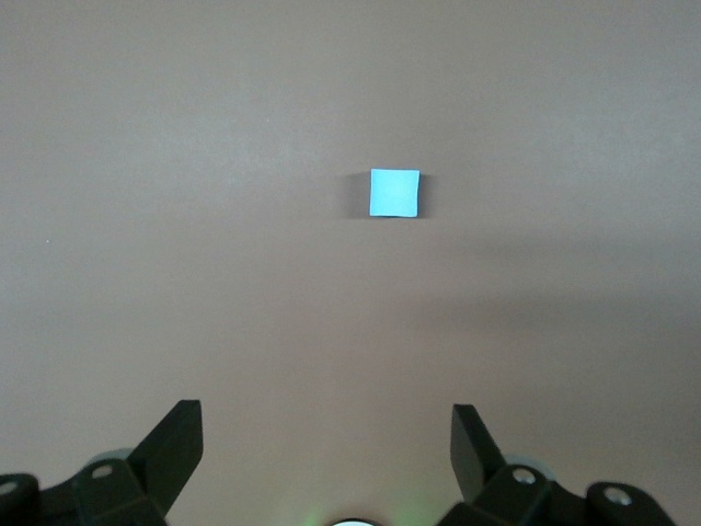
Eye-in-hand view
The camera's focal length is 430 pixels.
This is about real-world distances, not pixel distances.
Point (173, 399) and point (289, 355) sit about 0.20 m from each other.
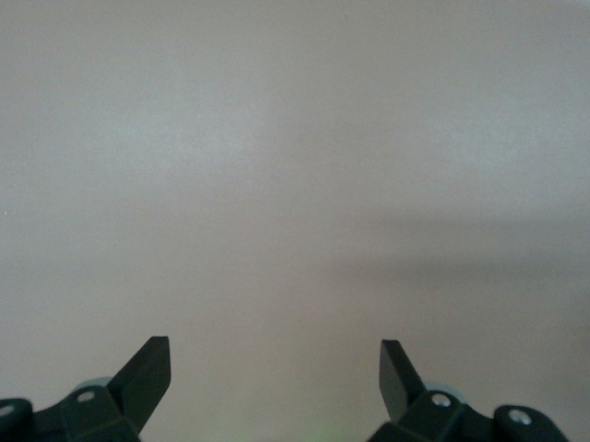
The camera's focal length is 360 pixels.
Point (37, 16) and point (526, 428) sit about 0.79 m from each other.
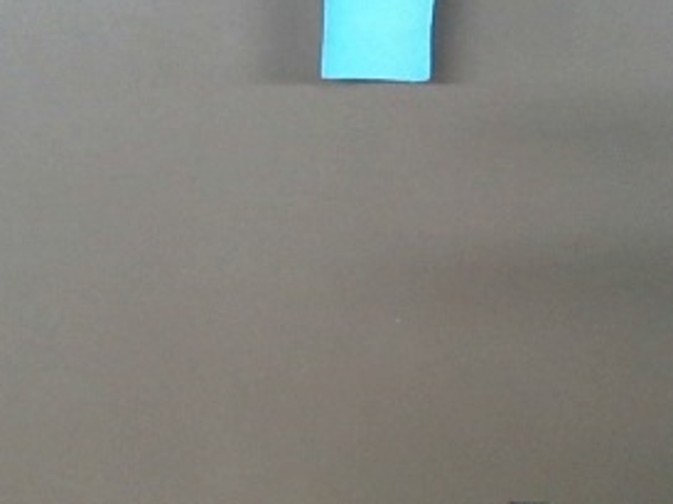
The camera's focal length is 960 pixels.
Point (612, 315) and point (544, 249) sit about 0.06 m from each other.
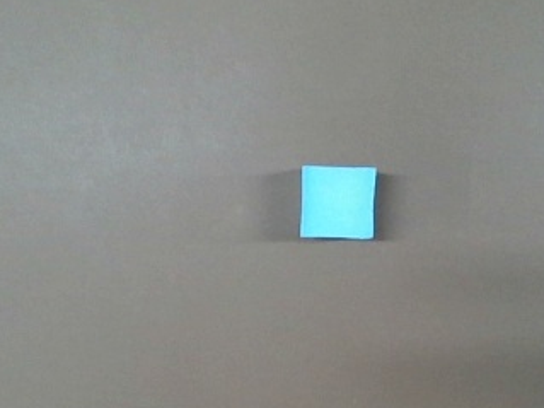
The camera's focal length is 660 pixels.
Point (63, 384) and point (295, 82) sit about 0.36 m from each other.
